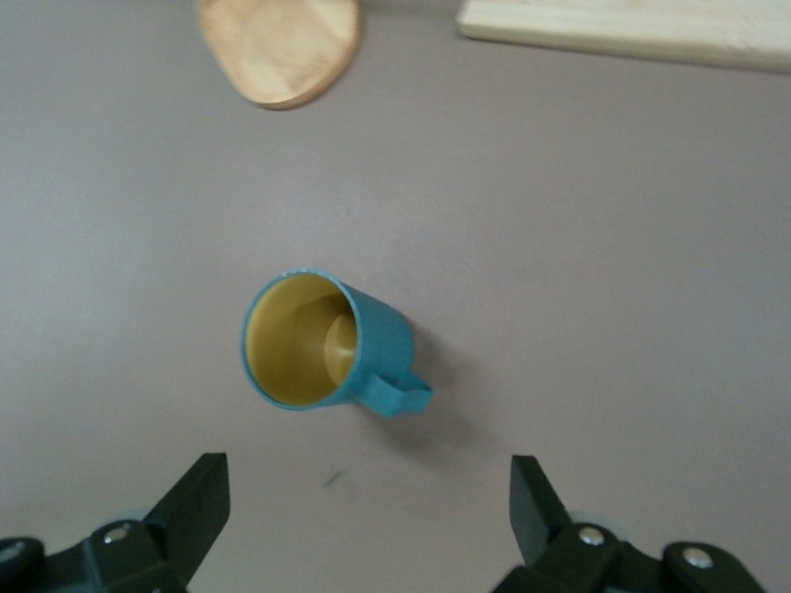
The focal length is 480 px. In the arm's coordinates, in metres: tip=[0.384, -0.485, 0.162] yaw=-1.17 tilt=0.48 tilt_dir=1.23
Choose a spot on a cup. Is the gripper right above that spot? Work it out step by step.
Cup: at (323, 345)
Where the gripper would land: (479, 446)
Offset right in the image ~ -0.112 m
Offset up in the image ~ 0.075 m
Image right, in the arm's axes = (cos(yaw), sin(yaw)) = (cos(-1.17), sin(-1.17)) = (0.390, -0.921)
Image up, in the arm's axes = (-sin(yaw), cos(yaw)) = (0.921, 0.390)
Move = offset right * image right + offset up * image up = -0.112 * (0.390, -0.921) + 0.075 * (0.921, 0.390) = (0.025, 0.132) m
Goal = tip + move = (0.384, -0.485) + (0.025, 0.132) = (0.409, -0.353) m
Length of the move = sqrt(0.025**2 + 0.132**2) = 0.134 m
Lined up (within 0.02 m)? 0.134 >= 0.02, so no
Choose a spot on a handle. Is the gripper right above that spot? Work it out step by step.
Handle: at (386, 398)
Where the gripper would land: (479, 446)
Offset right in the image ~ -0.035 m
Offset up in the image ~ 0.031 m
Image right, in the arm's axes = (cos(yaw), sin(yaw)) = (cos(-1.17), sin(-1.17)) = (0.390, -0.921)
Image up, in the arm's axes = (-sin(yaw), cos(yaw)) = (0.921, 0.390)
Move = offset right * image right + offset up * image up = -0.035 * (0.390, -0.921) + 0.031 * (0.921, 0.390) = (0.015, 0.044) m
Goal = tip + move = (0.384, -0.485) + (0.015, 0.044) = (0.399, -0.441) m
Length of the move = sqrt(0.015**2 + 0.044**2) = 0.046 m
Lined up (within 0.02 m)? 0.046 >= 0.02, so no
